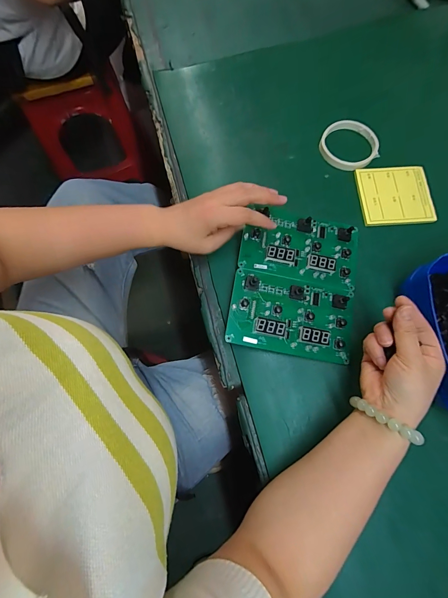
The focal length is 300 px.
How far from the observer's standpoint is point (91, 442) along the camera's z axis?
0.714 feet

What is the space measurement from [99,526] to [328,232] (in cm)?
41.6

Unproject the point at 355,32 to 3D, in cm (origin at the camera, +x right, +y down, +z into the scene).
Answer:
(25.4, -51.3, 58.1)

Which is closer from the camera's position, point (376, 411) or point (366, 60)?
point (376, 411)

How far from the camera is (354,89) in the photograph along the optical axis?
579 mm

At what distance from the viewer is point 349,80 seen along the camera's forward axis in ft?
1.90

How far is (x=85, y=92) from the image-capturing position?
0.87 meters

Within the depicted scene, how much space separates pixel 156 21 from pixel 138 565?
77.8 cm

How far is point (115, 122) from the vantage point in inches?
38.71

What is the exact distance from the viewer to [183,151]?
49.2 cm

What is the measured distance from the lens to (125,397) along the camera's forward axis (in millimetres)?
265

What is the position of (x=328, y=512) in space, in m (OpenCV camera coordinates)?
(0.098, 0.200, 0.282)

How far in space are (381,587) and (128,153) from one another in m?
1.28

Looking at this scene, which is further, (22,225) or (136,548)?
(22,225)

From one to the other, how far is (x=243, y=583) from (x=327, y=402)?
20.7cm

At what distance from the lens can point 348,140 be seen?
1.622 feet

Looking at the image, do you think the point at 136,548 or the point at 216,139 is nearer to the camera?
the point at 136,548

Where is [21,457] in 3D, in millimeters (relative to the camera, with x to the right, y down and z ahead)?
(-122, 95, 181)

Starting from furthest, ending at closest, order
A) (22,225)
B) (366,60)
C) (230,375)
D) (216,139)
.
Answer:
1. (366,60)
2. (216,139)
3. (230,375)
4. (22,225)

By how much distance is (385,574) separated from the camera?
0.36 m

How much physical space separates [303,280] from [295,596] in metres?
0.33

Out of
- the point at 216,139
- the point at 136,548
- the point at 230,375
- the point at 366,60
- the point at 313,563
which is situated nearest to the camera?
the point at 136,548

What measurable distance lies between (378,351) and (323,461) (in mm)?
131
